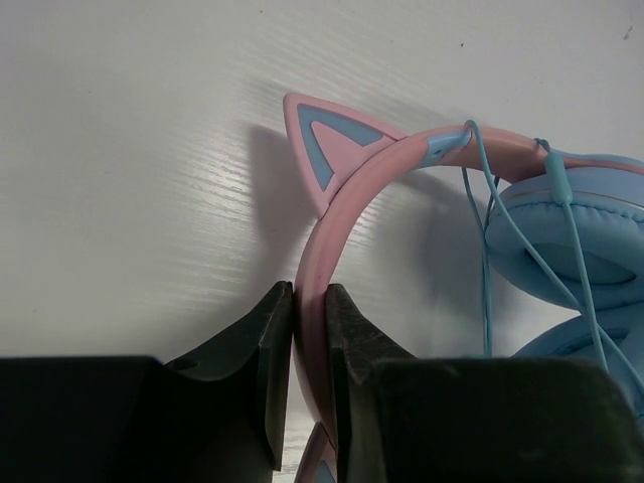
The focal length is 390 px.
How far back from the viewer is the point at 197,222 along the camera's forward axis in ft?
0.53

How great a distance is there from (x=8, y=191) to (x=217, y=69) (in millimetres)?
91

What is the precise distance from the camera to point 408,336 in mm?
203

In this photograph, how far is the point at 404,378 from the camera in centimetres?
3.3

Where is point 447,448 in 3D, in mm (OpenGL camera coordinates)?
(9, -15, -30)

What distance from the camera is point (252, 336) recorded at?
9.2cm

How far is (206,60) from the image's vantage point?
166 mm

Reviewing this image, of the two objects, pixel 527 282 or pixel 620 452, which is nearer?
pixel 620 452

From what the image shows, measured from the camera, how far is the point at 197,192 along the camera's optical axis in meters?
0.16

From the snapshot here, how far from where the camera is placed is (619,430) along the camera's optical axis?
3.1cm

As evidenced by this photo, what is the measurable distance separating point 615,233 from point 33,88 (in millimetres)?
218

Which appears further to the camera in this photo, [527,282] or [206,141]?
[527,282]

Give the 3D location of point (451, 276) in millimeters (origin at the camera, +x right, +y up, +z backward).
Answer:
(70, -16, -218)

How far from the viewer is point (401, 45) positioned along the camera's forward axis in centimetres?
21.3

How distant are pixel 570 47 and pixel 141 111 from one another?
0.965 ft

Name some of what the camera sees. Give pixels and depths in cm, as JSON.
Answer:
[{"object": "headphones", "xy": [564, 242], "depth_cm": 15.5}]

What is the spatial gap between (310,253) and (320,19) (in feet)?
0.42

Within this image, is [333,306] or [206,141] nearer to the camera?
[333,306]
